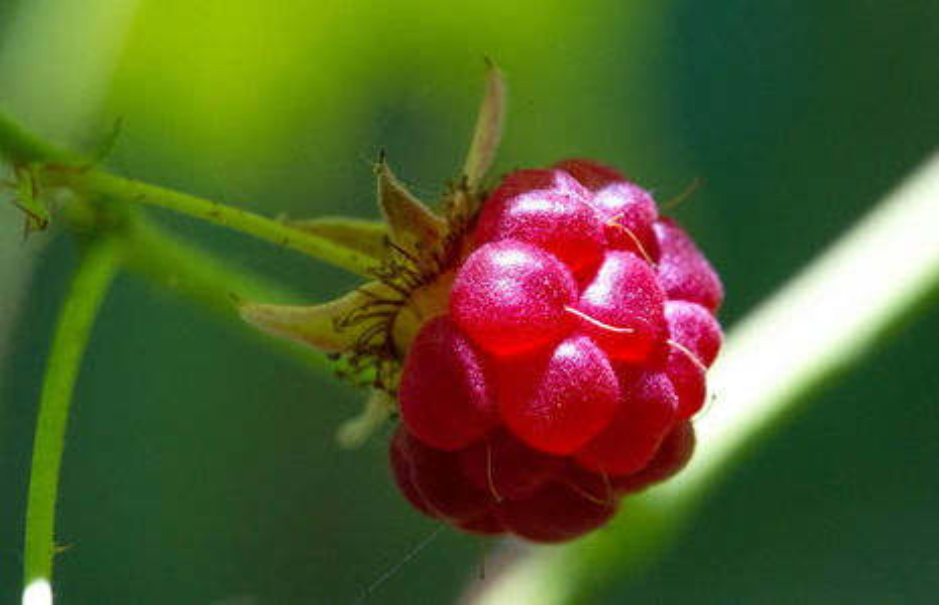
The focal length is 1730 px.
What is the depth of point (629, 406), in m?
0.071
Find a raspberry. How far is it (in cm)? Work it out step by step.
Position in the image: (524, 339)
Edge pixels: (293, 222), (693, 432)
Span in pixels = √((693 − 293)² + (432 − 222)²) = 452 px
True span ≈ 1.9 cm
Depth = focal length × true span ÷ span in pixels = 1730 × 1.9 ÷ 452 = 7.3 cm
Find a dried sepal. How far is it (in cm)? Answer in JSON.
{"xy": [318, 319], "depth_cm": 7.6}
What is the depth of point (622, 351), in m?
0.071
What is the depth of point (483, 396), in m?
0.070
